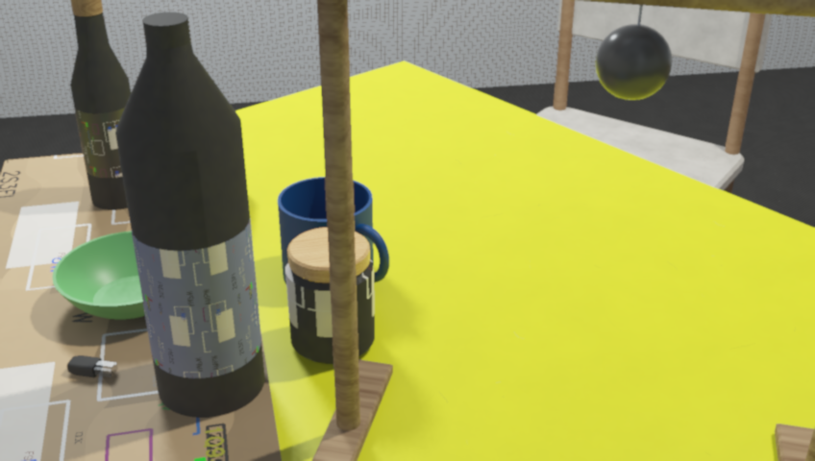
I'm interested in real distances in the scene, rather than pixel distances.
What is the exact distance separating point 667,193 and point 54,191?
699 millimetres

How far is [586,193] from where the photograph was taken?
3.595 ft

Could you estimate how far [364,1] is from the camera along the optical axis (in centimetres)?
320.3

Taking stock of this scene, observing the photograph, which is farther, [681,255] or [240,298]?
[681,255]

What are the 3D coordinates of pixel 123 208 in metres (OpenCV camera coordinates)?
(-0.313, -0.024, 1.061)

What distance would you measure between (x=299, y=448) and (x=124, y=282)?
29.4 cm

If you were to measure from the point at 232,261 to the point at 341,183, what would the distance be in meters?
0.130

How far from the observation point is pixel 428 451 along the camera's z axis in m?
0.731

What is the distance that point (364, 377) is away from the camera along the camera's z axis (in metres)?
0.789

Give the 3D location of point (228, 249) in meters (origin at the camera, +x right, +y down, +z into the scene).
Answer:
(-0.131, 0.014, 0.701)

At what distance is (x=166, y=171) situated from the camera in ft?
2.147

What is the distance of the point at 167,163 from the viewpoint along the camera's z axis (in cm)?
65.1

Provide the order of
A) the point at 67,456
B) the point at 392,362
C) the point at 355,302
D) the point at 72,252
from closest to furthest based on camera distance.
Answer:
the point at 355,302 → the point at 67,456 → the point at 392,362 → the point at 72,252

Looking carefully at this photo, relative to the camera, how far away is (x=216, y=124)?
66.1cm

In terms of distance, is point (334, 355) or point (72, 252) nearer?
point (334, 355)

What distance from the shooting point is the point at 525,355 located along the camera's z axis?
0.834 meters

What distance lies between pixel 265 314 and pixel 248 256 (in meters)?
0.171
